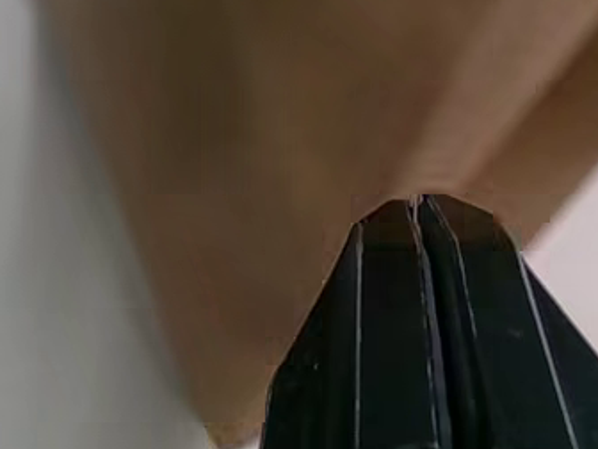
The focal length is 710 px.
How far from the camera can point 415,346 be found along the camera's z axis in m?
0.063

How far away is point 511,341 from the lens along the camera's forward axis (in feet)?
0.207

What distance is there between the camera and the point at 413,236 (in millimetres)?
77

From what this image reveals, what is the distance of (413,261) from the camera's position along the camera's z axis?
0.072 m

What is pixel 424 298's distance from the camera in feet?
0.223

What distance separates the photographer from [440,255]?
0.074 m

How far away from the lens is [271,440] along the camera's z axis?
6.2cm

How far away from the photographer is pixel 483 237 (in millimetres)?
75
